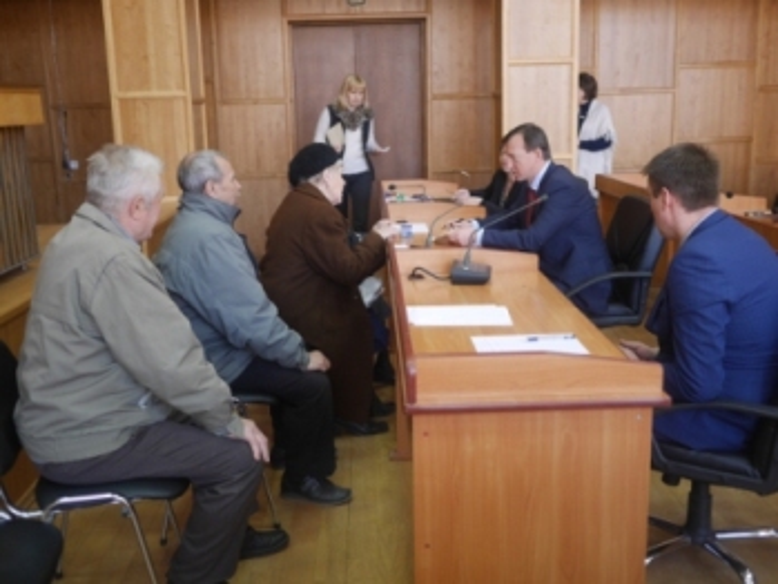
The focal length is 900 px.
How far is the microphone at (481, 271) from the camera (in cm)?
350.3
